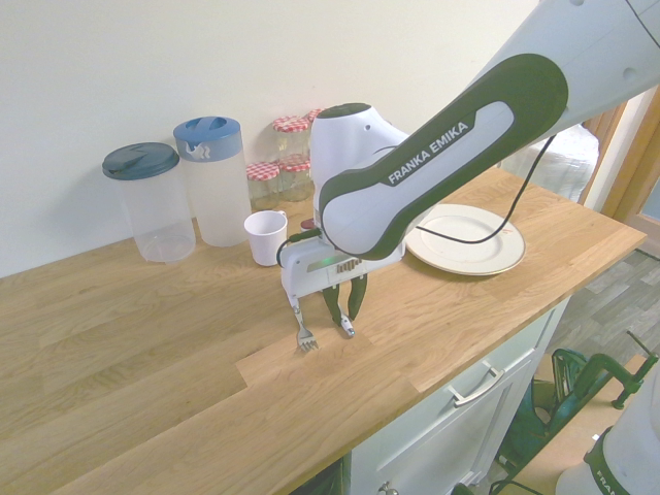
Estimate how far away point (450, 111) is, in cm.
31.7
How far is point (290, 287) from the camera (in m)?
0.564
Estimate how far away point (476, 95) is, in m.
0.302
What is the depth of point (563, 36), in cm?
28.0
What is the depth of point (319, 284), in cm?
58.5
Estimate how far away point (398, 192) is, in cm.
36.2
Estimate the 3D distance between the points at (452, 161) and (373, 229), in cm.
9.7
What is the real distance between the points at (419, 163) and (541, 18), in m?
0.133
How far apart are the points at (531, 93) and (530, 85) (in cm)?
0.6
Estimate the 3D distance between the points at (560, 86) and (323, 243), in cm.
34.4
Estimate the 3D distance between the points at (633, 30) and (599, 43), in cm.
1.9
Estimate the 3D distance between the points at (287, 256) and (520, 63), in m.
0.359
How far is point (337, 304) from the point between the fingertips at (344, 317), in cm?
5.0
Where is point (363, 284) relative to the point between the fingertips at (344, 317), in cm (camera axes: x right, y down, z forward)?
2.8, -5.9, -3.7
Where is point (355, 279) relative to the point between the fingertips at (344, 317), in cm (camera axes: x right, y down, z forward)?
1.5, -6.6, -4.1
